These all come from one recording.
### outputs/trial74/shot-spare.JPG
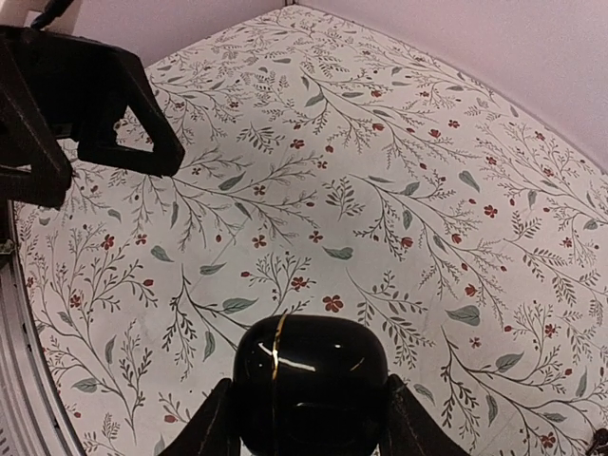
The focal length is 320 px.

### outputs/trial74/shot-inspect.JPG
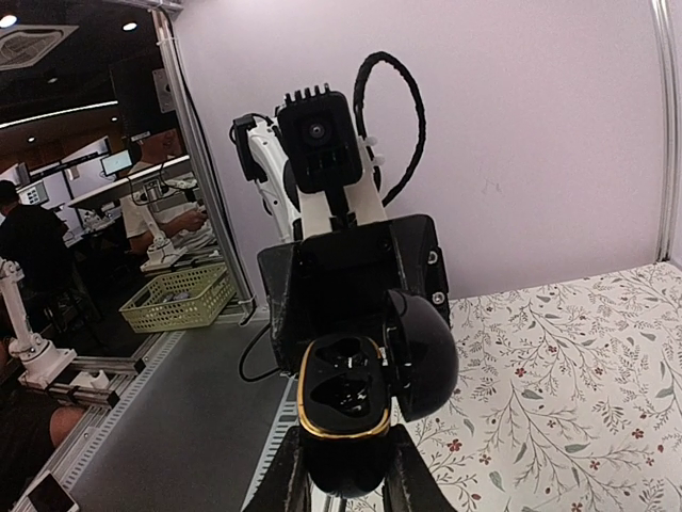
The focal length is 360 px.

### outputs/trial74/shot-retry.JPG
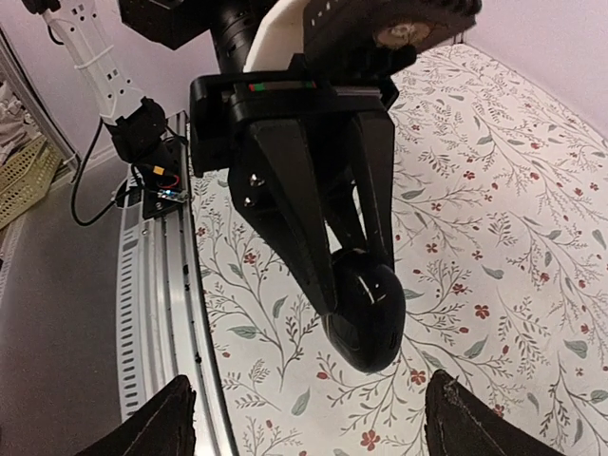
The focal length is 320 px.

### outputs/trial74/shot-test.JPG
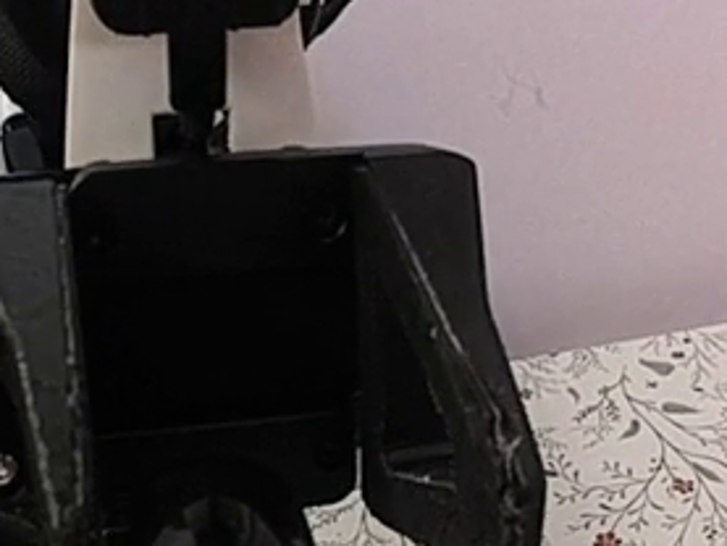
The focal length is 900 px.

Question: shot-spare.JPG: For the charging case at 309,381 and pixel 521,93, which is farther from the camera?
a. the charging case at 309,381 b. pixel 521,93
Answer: b

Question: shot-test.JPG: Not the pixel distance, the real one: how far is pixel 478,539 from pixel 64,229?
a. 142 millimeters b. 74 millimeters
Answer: b

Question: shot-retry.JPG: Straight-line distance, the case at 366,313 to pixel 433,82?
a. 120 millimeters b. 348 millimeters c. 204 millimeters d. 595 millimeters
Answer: d

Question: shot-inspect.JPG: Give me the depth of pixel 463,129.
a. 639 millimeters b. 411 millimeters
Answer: a

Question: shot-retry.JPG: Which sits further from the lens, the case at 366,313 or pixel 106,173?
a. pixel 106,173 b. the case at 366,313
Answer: a

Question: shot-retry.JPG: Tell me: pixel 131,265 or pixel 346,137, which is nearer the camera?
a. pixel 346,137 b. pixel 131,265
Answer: a

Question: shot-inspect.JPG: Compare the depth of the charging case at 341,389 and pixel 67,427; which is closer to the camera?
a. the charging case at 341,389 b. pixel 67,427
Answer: a

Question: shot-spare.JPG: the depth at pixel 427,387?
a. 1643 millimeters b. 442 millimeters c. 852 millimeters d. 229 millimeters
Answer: d

